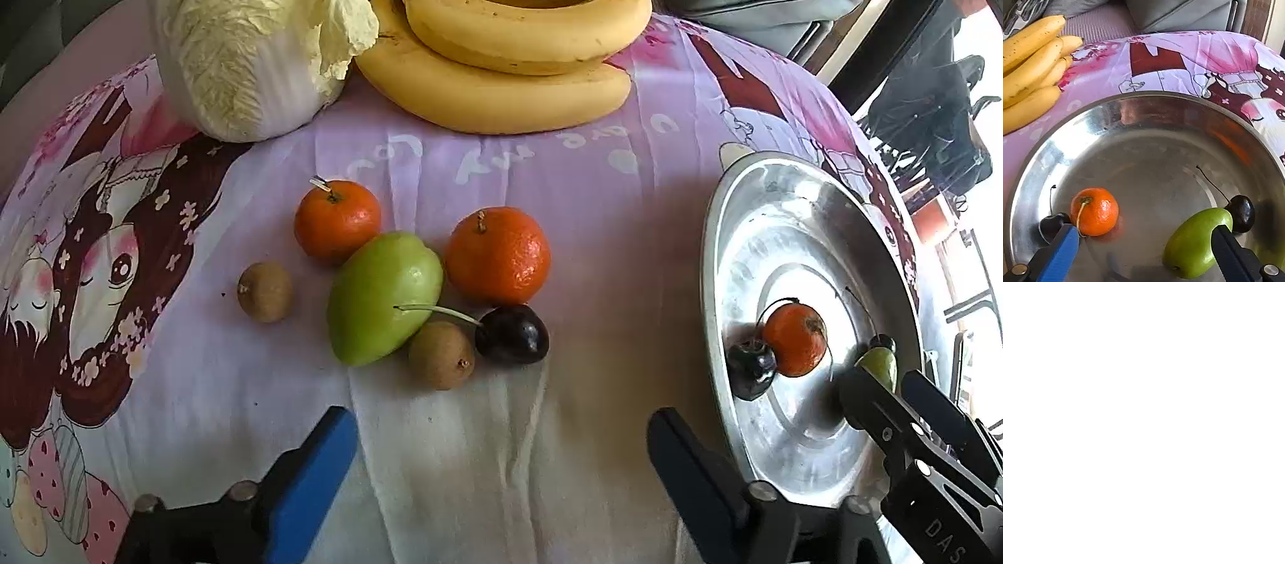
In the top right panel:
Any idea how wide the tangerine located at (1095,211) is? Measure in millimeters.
roughly 38 mm

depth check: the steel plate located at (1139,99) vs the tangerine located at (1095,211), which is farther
the steel plate

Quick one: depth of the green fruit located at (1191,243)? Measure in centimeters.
roughly 13.0 cm

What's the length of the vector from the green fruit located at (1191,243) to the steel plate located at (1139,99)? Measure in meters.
roughly 0.142 m

